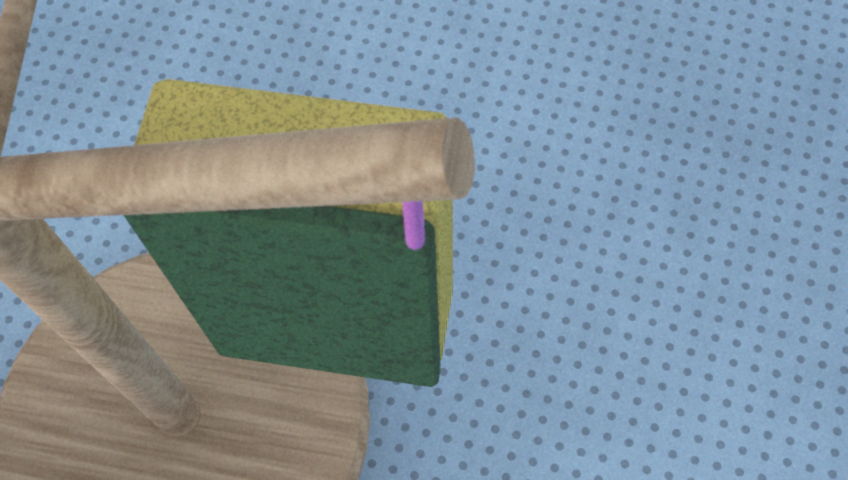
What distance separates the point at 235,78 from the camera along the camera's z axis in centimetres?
45.4

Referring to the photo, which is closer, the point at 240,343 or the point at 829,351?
the point at 240,343

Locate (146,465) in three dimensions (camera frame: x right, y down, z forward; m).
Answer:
(-0.102, 0.083, 0.368)

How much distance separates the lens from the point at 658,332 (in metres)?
0.400

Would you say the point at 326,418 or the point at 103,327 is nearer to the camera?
the point at 103,327

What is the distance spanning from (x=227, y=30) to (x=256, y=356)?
23.2 centimetres

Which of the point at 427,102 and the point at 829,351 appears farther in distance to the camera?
the point at 427,102

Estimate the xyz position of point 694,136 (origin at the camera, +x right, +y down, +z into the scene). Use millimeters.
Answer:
(118, -45, 437)

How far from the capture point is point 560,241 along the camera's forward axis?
417 mm

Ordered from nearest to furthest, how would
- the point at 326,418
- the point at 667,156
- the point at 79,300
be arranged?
the point at 79,300 → the point at 326,418 → the point at 667,156

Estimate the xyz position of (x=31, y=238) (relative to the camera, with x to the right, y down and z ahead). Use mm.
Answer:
(-87, 0, 223)

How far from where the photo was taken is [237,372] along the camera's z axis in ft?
1.254

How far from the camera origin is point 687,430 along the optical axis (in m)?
0.384

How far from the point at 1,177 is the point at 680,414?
0.902 feet

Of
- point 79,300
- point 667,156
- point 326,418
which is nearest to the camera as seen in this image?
point 79,300

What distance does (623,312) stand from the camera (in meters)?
0.404

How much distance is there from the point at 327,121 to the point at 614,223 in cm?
24.1

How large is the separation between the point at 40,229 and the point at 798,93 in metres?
0.340

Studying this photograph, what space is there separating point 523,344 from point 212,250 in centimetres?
21.0

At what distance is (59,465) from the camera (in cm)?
36.9

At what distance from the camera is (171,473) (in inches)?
14.44

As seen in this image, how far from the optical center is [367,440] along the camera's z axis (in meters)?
0.379

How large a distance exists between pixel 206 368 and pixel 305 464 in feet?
0.177
